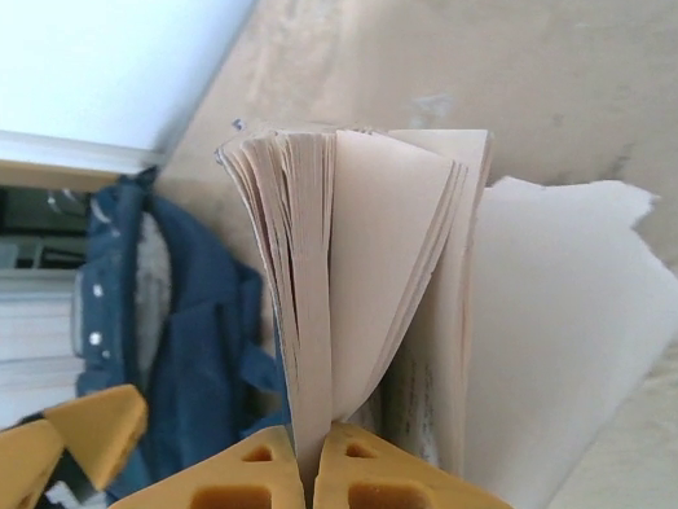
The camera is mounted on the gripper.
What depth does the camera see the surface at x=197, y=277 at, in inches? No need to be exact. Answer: 15 inches.
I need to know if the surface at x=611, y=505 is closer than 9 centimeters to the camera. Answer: No.
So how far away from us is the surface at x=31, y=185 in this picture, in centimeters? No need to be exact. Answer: 70 centimeters.
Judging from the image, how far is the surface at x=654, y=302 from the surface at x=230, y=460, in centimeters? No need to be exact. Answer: 15 centimeters.
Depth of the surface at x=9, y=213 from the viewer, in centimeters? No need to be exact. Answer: 294 centimeters.
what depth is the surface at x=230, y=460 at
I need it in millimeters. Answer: 76 millimeters.
